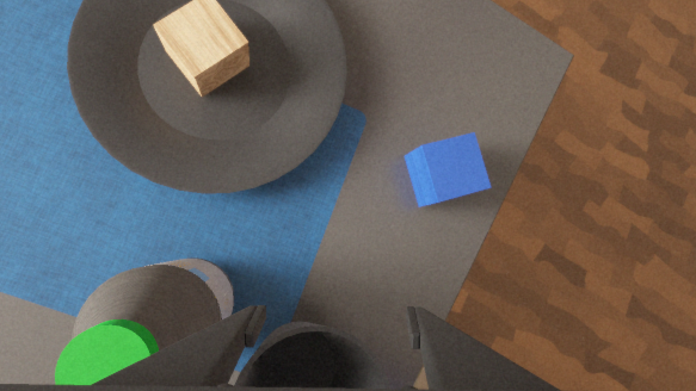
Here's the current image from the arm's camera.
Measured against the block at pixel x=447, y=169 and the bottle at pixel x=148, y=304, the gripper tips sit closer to the bottle.
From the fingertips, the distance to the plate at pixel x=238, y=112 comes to 26.8cm.
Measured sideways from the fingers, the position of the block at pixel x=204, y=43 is 10.6cm left.
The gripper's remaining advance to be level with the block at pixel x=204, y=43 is 21.0cm.
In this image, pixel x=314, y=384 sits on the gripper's left.
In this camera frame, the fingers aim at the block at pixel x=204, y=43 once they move up.
